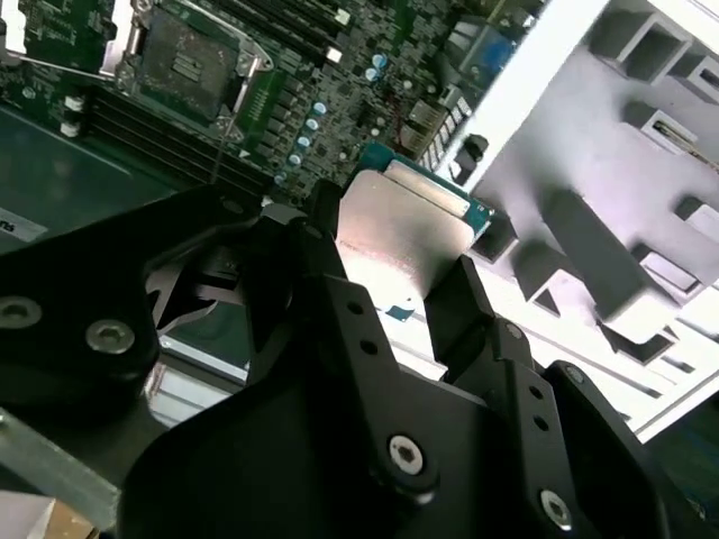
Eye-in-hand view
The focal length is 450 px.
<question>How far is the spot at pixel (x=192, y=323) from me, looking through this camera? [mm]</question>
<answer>244</answer>
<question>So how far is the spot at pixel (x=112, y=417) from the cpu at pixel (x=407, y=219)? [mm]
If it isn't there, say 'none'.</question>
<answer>100</answer>
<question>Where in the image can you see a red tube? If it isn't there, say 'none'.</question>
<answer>none</answer>
